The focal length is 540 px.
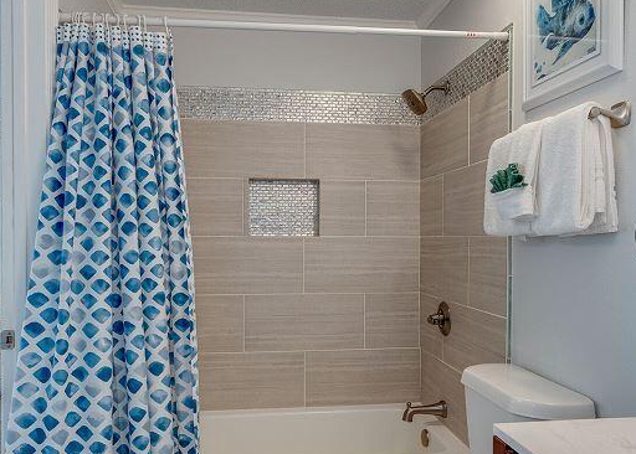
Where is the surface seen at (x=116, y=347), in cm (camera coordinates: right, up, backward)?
(-62, -38, -166)

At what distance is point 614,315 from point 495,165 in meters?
0.62

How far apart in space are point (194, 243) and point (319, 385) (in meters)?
1.00

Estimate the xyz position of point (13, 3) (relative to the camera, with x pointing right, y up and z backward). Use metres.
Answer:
(-0.93, 0.68, -1.67)

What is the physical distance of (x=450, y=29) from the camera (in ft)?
8.60

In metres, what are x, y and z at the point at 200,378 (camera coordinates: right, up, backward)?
(-0.61, -0.79, -2.78)

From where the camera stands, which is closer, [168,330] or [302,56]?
[168,330]

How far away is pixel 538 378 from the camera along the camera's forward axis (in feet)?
5.66

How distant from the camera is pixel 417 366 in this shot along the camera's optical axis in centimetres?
294

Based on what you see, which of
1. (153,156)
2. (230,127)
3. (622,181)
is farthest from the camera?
(230,127)

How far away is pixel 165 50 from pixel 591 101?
1.32m

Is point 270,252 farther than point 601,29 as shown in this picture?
Yes

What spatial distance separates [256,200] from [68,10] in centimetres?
123

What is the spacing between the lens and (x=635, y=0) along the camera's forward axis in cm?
138

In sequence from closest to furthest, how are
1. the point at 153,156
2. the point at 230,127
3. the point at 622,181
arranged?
the point at 622,181 < the point at 153,156 < the point at 230,127

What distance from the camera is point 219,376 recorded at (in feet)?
9.15

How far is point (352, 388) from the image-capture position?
288cm

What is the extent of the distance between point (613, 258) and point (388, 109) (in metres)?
1.72

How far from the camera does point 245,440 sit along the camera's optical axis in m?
2.70

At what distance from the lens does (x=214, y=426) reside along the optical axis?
2671 mm

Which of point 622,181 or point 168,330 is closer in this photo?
point 622,181

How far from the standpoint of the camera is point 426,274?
9.32ft

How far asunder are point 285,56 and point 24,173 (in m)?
1.60
